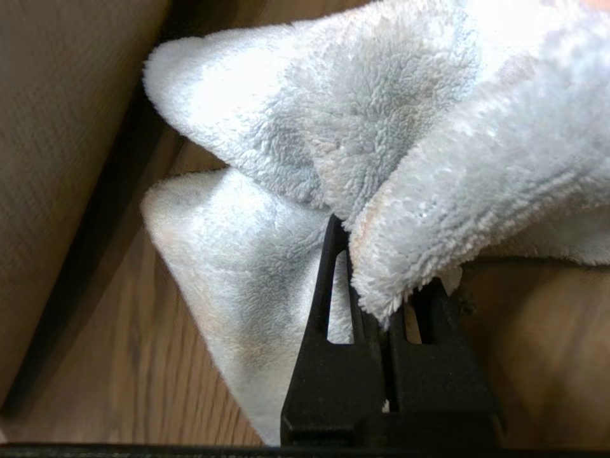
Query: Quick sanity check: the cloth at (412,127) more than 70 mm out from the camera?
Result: Yes
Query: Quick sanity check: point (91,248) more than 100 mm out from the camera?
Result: Yes
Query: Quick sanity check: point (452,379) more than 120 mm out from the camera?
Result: No
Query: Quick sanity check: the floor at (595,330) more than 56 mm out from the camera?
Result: Yes
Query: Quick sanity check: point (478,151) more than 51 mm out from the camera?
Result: Yes
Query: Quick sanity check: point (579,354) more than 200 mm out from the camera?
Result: No
